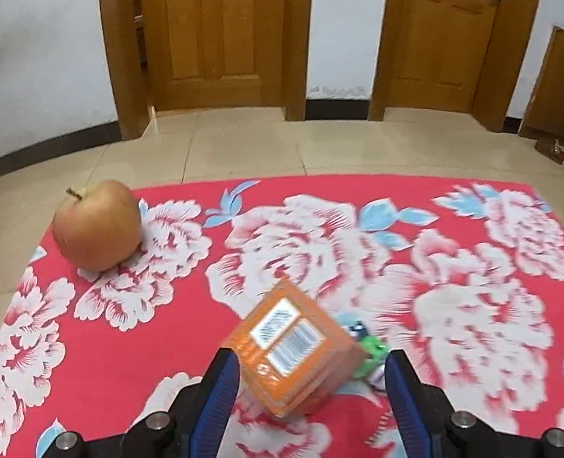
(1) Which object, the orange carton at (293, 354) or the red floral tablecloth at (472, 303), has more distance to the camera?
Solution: the red floral tablecloth
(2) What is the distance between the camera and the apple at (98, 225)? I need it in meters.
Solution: approximately 0.203 m
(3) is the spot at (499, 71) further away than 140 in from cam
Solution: nope
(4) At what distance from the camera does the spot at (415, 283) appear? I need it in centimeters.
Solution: approximately 22.1 cm
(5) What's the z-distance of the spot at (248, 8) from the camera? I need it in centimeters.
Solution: approximately 147.2 cm
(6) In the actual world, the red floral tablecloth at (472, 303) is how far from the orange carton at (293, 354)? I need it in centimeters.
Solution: approximately 15.4 cm
